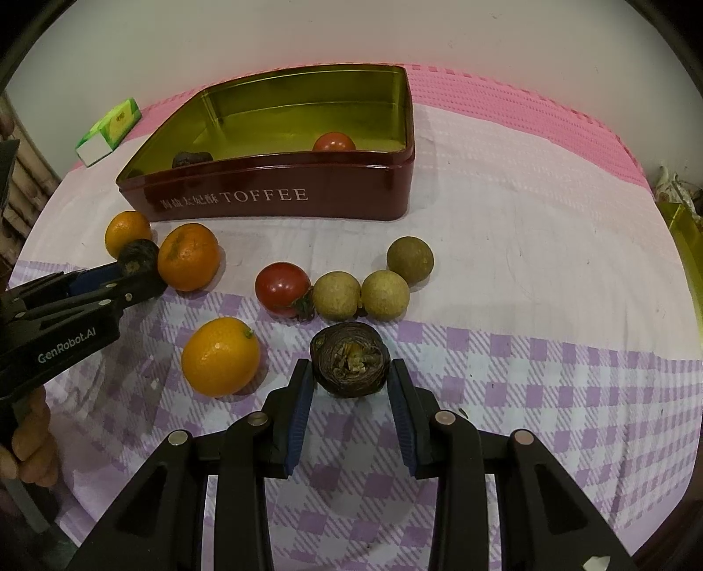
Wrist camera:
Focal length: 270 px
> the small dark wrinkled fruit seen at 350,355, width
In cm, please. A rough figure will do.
around 3 cm
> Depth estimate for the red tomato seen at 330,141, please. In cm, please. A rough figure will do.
around 16 cm
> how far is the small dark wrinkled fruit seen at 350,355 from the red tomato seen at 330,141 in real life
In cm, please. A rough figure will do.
around 14 cm
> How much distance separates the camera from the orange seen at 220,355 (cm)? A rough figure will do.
around 11 cm
